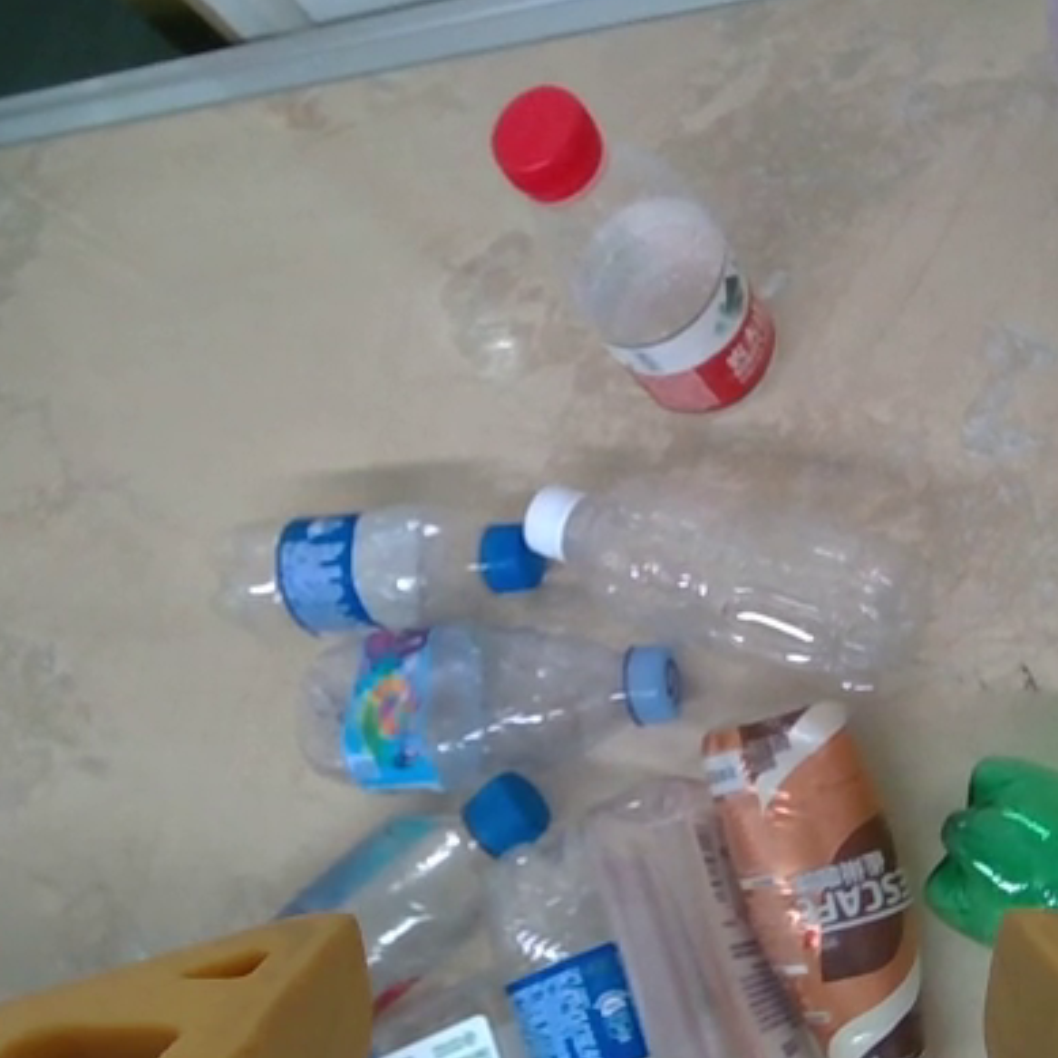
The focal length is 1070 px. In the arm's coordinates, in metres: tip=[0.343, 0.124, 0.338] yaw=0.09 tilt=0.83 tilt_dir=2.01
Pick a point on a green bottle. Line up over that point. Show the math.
Green bottle: pixel (1032, 841)
Spot straight below the gripper: (1001, 920)
Gap right in the image: about 0.015 m
Gap up in the image: about 0.025 m
Image right, in the arm's axes = (cos(yaw), sin(yaw)) = (cos(0.09), sin(0.09)) = (0.996, 0.090)
Image up, in the arm's axes = (-sin(yaw), cos(yaw)) = (-0.090, 0.996)
Move = gap right * image right + gap up * image up = 0.015 * (0.996, 0.090) + 0.025 * (-0.090, 0.996) = (0.013, 0.026) m
Target = tip + move = (0.343, 0.124) + (0.013, 0.026) = (0.356, 0.150) m
Length of the move = sqrt(0.013^2 + 0.026^2) = 0.029 m
Already lined up (within 0.02 m)? 0.029 >= 0.02, so no
